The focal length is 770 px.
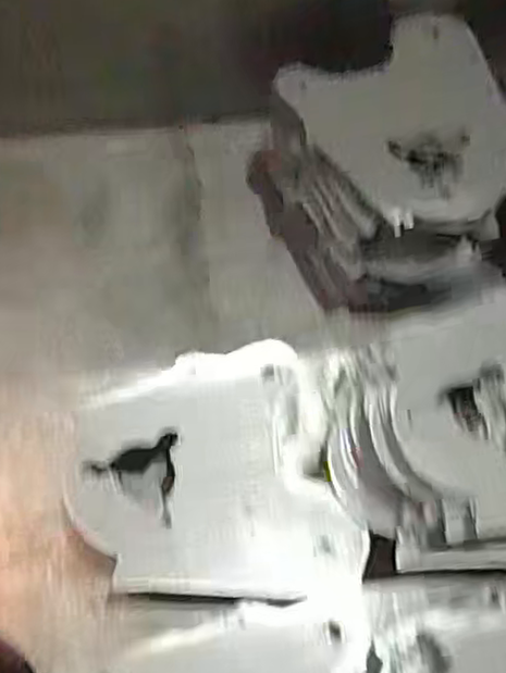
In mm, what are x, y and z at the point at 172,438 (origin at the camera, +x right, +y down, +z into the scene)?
(-44, 55, 411)

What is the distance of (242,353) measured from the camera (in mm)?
448

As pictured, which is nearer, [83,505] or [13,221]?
[83,505]

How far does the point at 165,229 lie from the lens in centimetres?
52.5

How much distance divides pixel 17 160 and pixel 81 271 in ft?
0.341

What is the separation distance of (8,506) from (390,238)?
0.276m

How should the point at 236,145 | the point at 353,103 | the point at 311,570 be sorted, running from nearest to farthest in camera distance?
the point at 311,570 < the point at 353,103 < the point at 236,145

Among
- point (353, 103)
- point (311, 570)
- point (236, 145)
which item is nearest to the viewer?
point (311, 570)

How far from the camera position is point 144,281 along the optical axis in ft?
1.674

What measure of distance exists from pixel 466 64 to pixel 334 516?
28.3 cm

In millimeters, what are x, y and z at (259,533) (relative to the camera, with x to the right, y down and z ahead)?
(3, 101, 393)

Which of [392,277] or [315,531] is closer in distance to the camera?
[315,531]

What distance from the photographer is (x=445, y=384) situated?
0.389 m

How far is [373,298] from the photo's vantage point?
1.595ft

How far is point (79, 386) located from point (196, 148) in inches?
7.84

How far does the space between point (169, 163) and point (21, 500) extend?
251mm

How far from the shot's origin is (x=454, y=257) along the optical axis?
468mm

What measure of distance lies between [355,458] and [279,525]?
53 millimetres

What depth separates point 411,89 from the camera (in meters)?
0.470

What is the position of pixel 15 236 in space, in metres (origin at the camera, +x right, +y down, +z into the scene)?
(-0.159, -0.067, 0.506)

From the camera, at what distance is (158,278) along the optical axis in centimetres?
51.3

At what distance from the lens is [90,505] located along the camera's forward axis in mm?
398

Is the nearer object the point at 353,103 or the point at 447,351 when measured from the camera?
the point at 447,351
